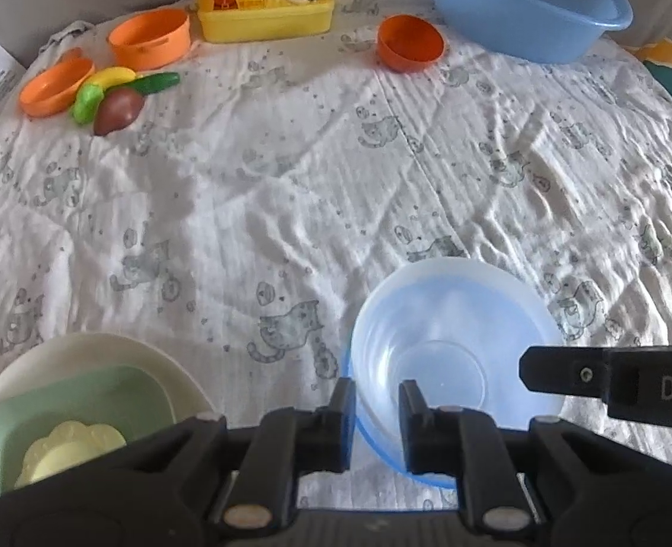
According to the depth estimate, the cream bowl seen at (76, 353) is 22.4 centimetres from the camera.
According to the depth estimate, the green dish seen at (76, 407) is 21.2 centimetres from the camera.
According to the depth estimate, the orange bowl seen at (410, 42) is 40.1 centimetres from the camera.
